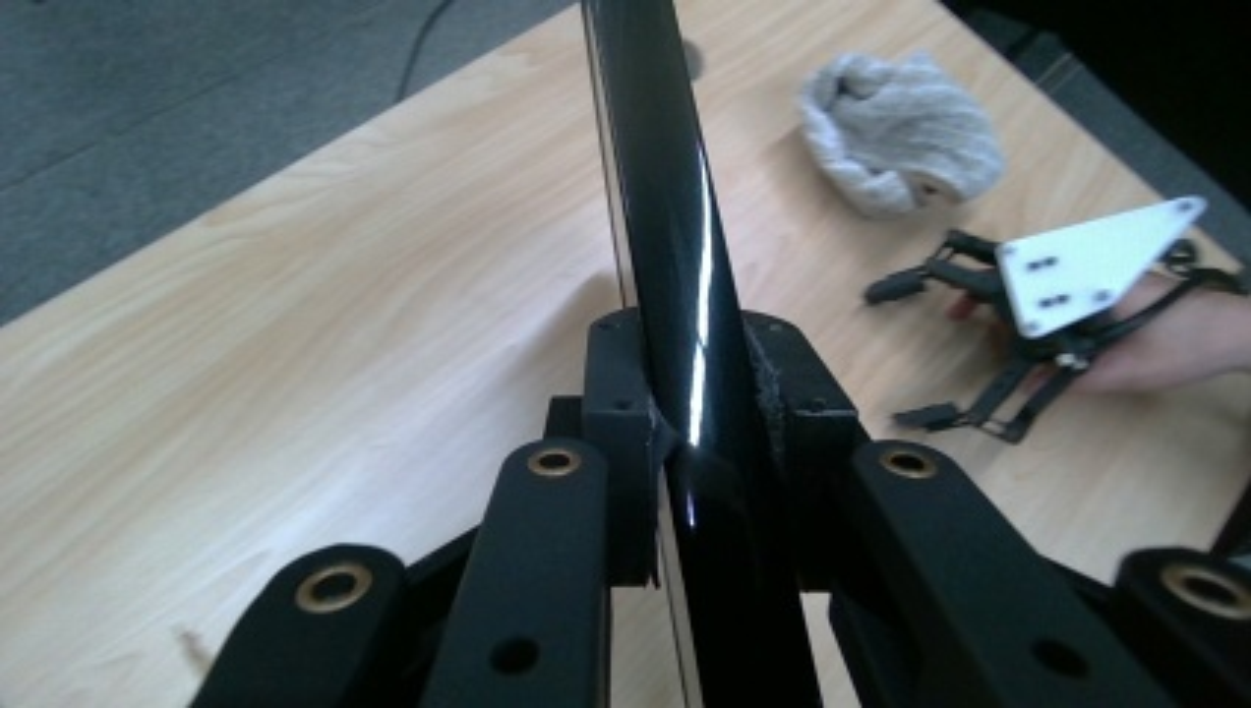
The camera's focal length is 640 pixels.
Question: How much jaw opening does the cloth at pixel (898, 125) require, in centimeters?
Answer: 11.0 centimeters

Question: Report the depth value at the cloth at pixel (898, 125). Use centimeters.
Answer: 43.2 centimeters

